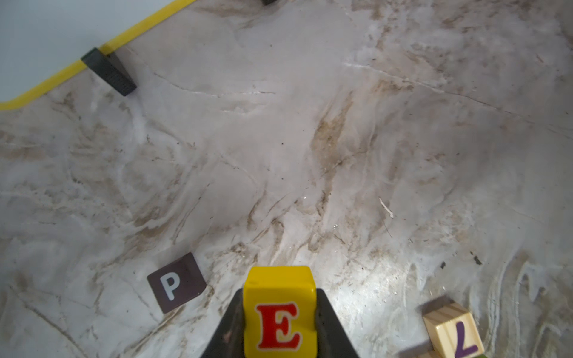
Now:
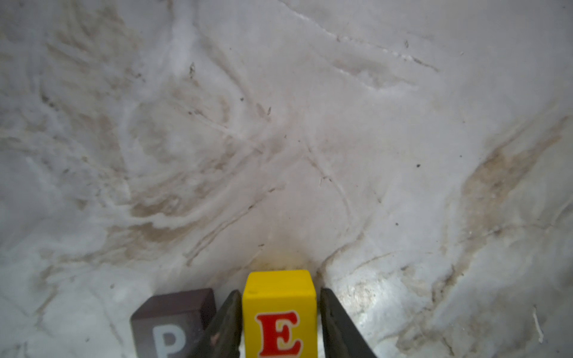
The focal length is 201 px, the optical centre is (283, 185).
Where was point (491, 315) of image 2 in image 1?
[355, 211]
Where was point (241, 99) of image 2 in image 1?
[177, 143]
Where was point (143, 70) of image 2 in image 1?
[123, 147]
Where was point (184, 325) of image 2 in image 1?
[178, 271]
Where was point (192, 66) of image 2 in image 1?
[147, 136]
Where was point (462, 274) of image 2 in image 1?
[330, 193]
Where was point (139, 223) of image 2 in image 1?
[140, 229]
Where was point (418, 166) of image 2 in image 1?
[282, 143]
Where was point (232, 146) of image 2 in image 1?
[180, 169]
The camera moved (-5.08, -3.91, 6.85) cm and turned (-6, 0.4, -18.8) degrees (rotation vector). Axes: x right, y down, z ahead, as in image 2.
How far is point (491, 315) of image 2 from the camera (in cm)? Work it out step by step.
Match in image 1: (355, 211)
Lens distortion: small, but non-square pixels can throw off triangulation
Depth ≈ 9.9 cm
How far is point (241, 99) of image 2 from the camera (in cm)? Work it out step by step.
Match in image 1: (177, 143)
Lens distortion: small
With the camera's turn undone = (177, 143) rotated by (6, -0.4, 18.8) degrees = (195, 87)
Disparity in x = 195 − 241 = -46 px
Pixels from centre = 195 − 283 = -88 px
Depth = (focal length × move right − pixels from centre × move ahead) ÷ disparity = (201 × (-5.08) − (-88) × 6.85) ÷ (-46) = (-1021.08 − (-602.8)) ÷ (-46) = -418.28 ÷ (-46) = 9.1 cm
